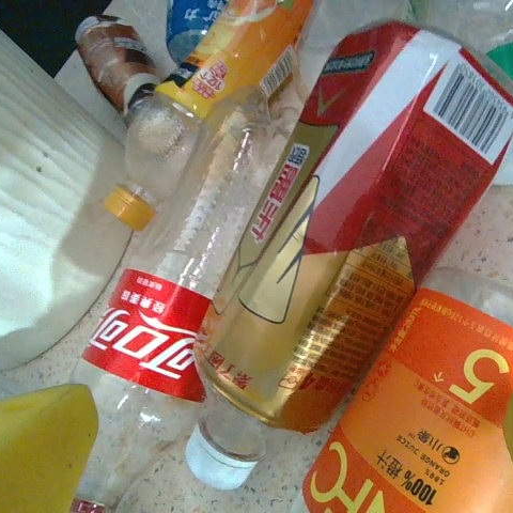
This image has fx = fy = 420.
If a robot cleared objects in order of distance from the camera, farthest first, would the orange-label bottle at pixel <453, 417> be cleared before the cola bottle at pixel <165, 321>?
no
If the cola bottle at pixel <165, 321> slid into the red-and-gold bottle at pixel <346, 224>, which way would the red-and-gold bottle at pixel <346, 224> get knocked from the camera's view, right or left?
right
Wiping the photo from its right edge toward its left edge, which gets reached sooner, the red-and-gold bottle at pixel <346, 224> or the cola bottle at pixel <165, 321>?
the red-and-gold bottle
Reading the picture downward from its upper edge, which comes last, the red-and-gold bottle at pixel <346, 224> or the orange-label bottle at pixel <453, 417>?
the orange-label bottle
